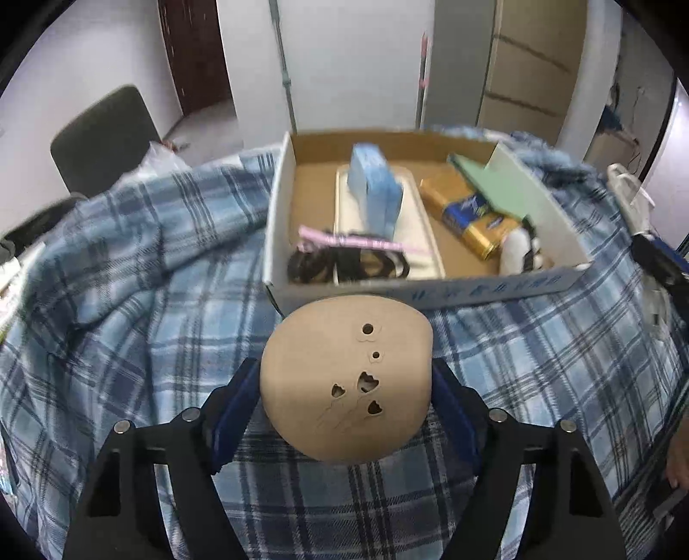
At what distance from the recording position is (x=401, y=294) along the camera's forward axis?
0.453 feet

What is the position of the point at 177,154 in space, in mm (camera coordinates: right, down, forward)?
(-1604, -1314, 1925)

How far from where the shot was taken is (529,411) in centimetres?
12.1

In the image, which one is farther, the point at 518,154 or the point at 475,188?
the point at 518,154

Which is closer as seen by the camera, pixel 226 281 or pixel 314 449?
pixel 314 449

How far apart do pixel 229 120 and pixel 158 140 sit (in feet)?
7.23

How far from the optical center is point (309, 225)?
0.20 meters

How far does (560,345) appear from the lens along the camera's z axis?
146 mm

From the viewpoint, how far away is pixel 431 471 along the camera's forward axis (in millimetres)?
111

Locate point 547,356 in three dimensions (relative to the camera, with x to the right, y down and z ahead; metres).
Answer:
(0.144, 0.046, 0.142)

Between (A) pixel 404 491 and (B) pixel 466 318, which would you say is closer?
(A) pixel 404 491

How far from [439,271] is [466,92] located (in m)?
1.06

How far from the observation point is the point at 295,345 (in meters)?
0.11

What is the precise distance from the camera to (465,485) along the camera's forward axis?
103mm

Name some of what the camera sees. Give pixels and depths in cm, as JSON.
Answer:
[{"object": "round tan sponge puff", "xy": [347, 379], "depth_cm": 10.2}, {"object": "pink clip", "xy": [358, 241], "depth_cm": 16.1}, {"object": "green card", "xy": [495, 185], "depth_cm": 21.7}, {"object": "gold box", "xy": [470, 220], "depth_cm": 18.8}, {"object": "white tray", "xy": [426, 241], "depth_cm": 18.7}, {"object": "blue packet", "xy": [375, 190], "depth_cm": 15.7}]

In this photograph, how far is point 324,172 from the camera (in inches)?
9.53

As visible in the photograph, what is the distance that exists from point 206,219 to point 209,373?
11.5 cm

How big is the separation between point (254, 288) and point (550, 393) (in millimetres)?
216
